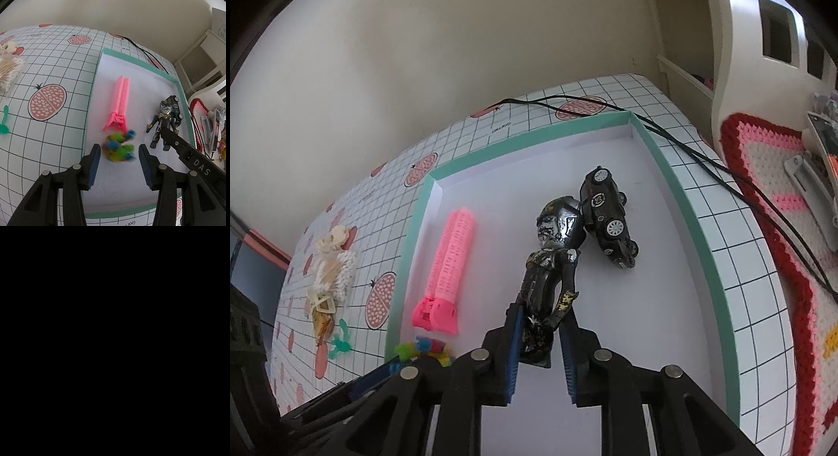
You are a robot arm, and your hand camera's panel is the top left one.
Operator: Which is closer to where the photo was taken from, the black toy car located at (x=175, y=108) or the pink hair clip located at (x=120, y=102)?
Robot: pink hair clip
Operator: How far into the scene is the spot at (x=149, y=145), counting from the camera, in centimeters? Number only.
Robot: 17
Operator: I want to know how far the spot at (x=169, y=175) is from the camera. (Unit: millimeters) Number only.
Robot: 60
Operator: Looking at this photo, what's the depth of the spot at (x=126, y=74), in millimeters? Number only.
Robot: 227
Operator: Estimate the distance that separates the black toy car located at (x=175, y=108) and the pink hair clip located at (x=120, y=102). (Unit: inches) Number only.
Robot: 5
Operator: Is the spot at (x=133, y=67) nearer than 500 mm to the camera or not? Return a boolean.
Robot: True
